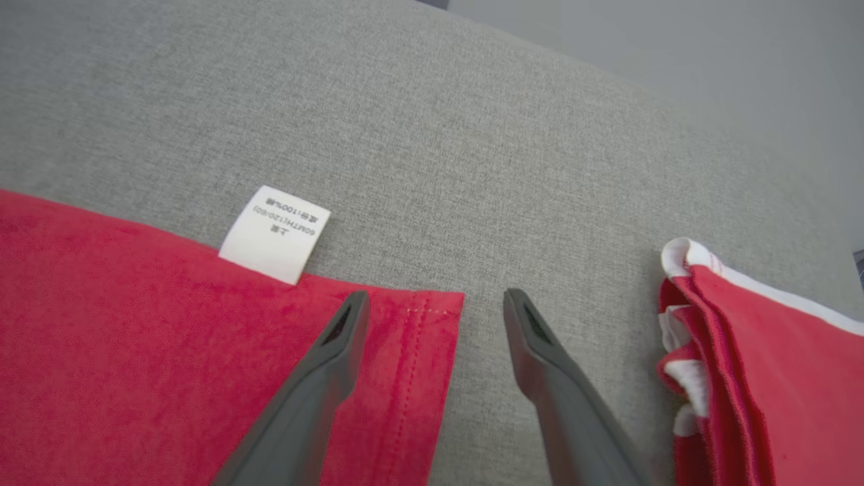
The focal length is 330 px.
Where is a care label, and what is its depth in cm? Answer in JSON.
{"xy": [275, 233], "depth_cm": 11.1}
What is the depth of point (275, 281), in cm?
11.0
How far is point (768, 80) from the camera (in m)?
0.400
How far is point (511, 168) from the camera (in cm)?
15.9
